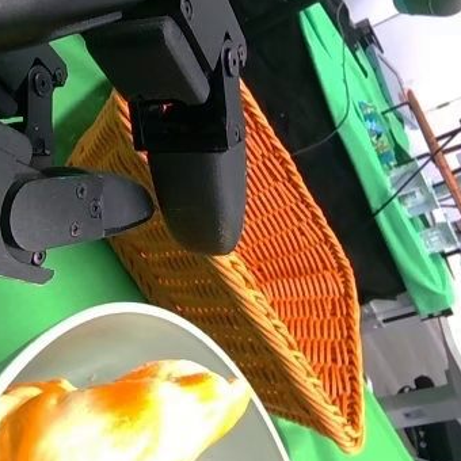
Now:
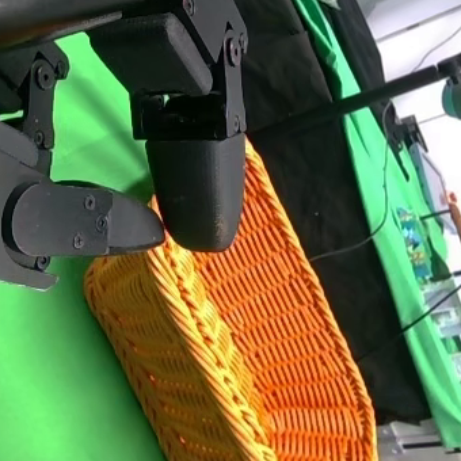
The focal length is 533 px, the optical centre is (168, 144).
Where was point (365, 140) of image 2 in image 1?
[322, 37]
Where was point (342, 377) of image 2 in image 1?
[321, 244]
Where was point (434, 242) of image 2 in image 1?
[396, 135]
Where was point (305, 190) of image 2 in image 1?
[269, 93]
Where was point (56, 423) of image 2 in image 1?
[57, 299]
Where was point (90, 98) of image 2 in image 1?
hidden
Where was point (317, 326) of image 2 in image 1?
[293, 199]
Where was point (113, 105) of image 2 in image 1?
hidden
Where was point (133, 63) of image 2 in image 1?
on the gripper
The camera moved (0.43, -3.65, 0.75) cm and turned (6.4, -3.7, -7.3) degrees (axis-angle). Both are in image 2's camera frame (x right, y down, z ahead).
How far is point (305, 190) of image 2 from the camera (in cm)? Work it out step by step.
Same point in image 1: (269, 93)
Lens distortion: small
Corrected for the turn = (269, 93) rotated by (-6.4, 3.7, 7.3) degrees = (307, 168)
Disparity in y = 168 − 190 = -22 px
Pixels from centre = 168 − 144 = 24 px
Depth = (focal length × move down − pixels from centre × move ahead) ÷ disparity = (533 × (-3.65) − 24 × 0.75) ÷ (-22) = (-1945.45 − 18) ÷ (-22) = -1963.45 ÷ (-22) = 89.2 cm
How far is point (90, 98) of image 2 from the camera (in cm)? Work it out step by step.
Same point in image 1: hidden, so can't triangulate
Depth by eye ≈ 39.8 cm
